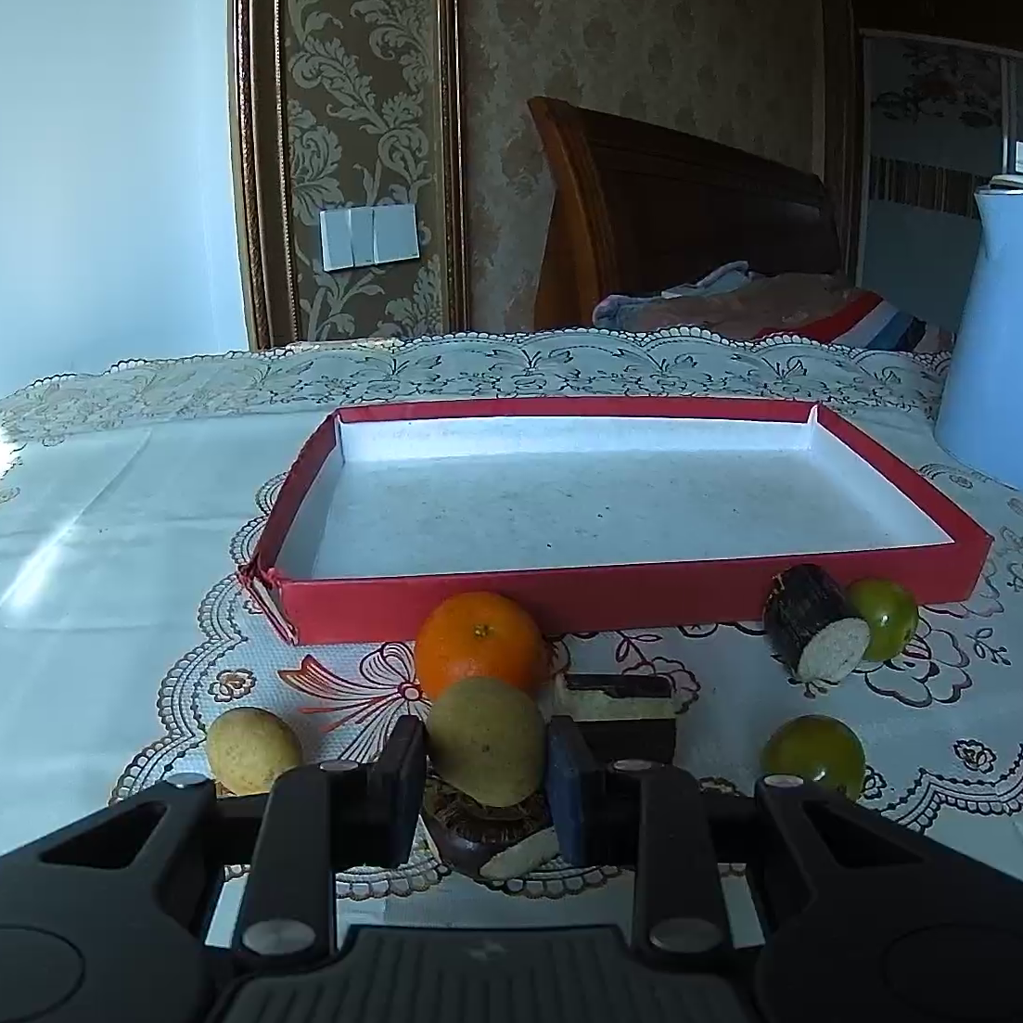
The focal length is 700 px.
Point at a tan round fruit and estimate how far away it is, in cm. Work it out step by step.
Location: (483, 725)
Edge pixels: (485, 677), (485, 805)
Apparent size = 805 - 677 = 128 px
True size ≈ 2.9 cm
Distance = focal length · true size / apparent size = 700 · 2.9 / 128 = 15.9 cm
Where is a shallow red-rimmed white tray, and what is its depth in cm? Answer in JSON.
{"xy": [602, 512], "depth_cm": 35.6}
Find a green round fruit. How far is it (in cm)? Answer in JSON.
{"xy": [813, 746], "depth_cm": 17.8}
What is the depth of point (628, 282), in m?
1.294
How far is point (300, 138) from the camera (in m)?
0.796
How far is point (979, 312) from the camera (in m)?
0.401
